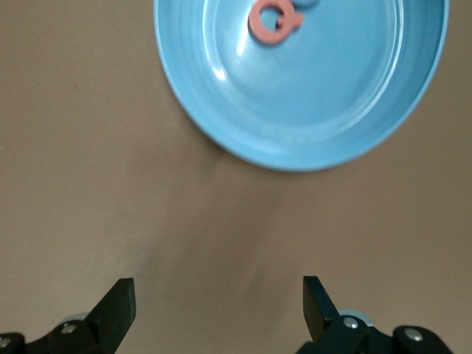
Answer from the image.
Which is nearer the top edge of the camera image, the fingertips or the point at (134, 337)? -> the fingertips
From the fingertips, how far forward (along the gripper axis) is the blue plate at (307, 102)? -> 6.6 cm
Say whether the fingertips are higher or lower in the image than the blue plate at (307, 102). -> lower
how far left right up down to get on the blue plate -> right by 6.4 cm; up by 11.0 cm
